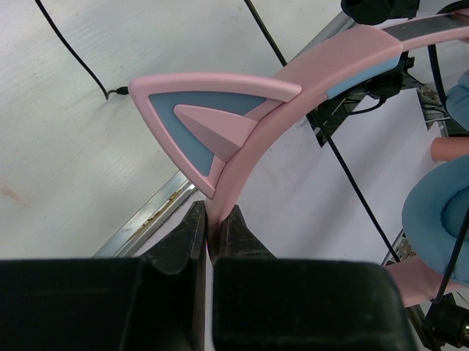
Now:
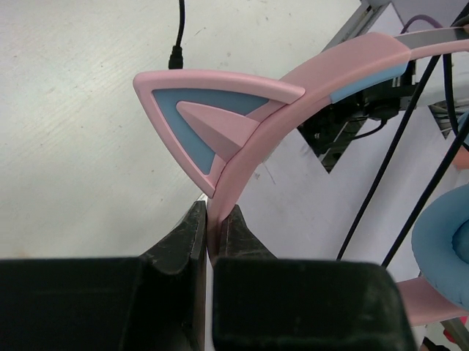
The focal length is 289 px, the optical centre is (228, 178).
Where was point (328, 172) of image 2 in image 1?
[321, 145]
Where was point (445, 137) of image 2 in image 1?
[428, 129]
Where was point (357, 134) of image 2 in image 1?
[354, 109]
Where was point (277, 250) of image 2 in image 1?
[265, 216]
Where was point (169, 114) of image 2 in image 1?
moved
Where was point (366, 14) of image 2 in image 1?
out of view
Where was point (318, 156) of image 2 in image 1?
[313, 128]
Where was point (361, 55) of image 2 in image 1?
moved
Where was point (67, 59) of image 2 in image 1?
out of view
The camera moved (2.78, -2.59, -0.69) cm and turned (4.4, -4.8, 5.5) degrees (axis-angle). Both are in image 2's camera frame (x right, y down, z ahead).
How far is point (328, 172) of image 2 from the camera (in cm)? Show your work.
Match in image 1: (321, 145)
Lens distortion: small
Corrected for the turn = (321, 145) rotated by (-4.4, 4.8, -5.5) degrees = (345, 157)
Parallax in x = 345 − 328 = 17 px
Pixels from centre = 345 − 228 = 117 px
Depth = (focal length × move right − pixels from centre × move ahead) / parallax = (289 × 2.78 − 117 × (-0.69)) / 17 = (803.42 − (-80.73)) / 17 = 884.15 / 17 = 52.0 cm
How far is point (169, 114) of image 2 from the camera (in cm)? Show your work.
Match in image 1: it moved, so can't triangulate
Estimated depth ≈ 9.5 cm
